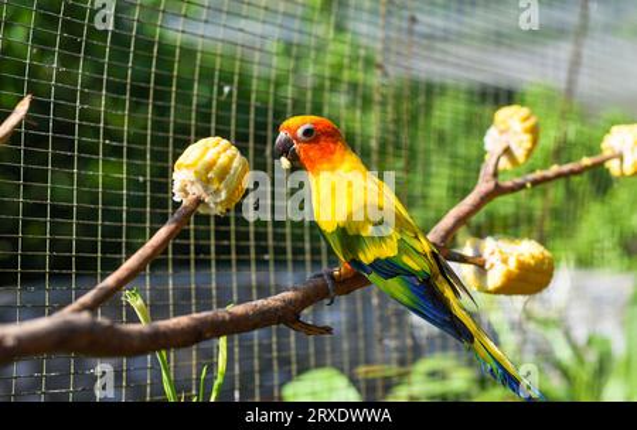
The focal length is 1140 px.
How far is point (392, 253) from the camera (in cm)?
83.3
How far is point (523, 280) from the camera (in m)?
0.894
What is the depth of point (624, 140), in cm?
96.7
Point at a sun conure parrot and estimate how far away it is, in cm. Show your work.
Location: (385, 241)
Opposite edges: (283, 122), (524, 396)
Span in the image = sqrt((524 - 283)**2 + (396 - 122)**2) = 365 px
Real span ~ 27.0 cm
Depth = focal length * real span / span in the image = 1140 * 27.0 / 365 = 84.3 cm
